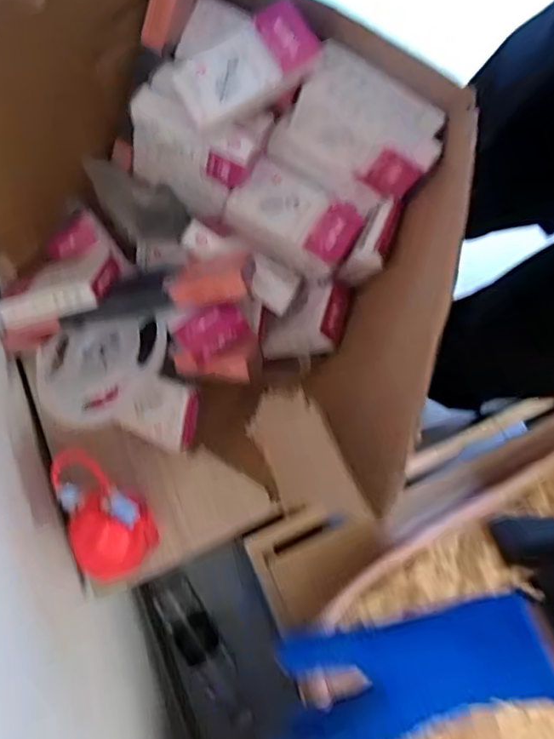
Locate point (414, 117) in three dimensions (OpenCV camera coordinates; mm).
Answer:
(119, -219, 485)

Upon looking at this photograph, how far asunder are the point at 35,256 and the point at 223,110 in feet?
1.004

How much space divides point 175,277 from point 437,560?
45.3cm

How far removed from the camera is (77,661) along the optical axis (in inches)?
32.41

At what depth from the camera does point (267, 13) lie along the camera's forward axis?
1.479 feet

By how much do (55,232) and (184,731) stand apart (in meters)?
0.599

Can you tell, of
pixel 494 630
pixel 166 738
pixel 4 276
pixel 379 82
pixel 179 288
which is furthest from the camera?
pixel 166 738

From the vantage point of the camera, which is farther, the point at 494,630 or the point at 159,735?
the point at 159,735

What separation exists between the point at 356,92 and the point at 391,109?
3.3cm

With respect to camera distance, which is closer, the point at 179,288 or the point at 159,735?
the point at 179,288

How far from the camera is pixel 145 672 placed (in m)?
0.825

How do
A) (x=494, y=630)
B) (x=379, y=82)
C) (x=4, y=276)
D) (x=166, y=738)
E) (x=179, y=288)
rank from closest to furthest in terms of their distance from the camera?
(x=494, y=630)
(x=379, y=82)
(x=179, y=288)
(x=4, y=276)
(x=166, y=738)

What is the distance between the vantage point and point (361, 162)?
518mm

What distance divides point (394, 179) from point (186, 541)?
1.452 ft

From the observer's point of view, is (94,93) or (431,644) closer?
(431,644)

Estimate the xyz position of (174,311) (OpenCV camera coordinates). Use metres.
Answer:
(-0.106, -0.064, 0.589)

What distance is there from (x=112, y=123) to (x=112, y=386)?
0.926 feet

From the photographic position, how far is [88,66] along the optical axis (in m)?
0.480

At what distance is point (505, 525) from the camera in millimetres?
453

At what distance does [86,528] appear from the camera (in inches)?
19.44

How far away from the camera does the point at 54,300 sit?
586 mm

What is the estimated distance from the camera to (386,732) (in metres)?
0.436

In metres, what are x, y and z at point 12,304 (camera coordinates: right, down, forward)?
(-0.287, -0.071, 0.594)
